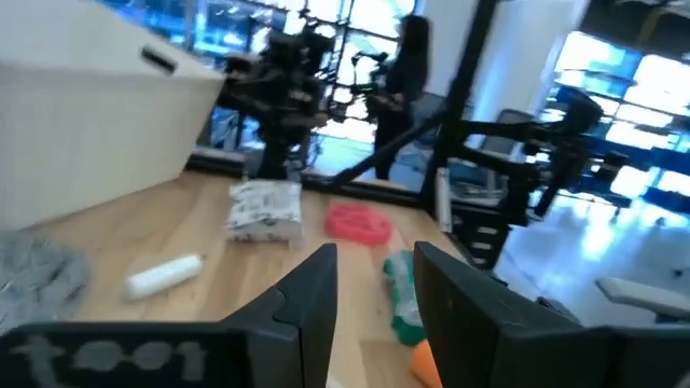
1. Which is at less depth: the point at column 562, row 49 or the point at column 481, row 21?
The point at column 481, row 21.
2. Camera-to-point at column 423, row 148 range?
Approximately 81 centimetres.
3. How far from the point at column 525, row 57 is the point at column 481, row 21?
Approximately 357 centimetres.
4. What depth does the camera see the point at column 305, row 303 at?
Approximately 7 centimetres.
5. Depth difference? the point at column 525, row 57 vs. the point at column 470, row 283.
Approximately 359 centimetres.
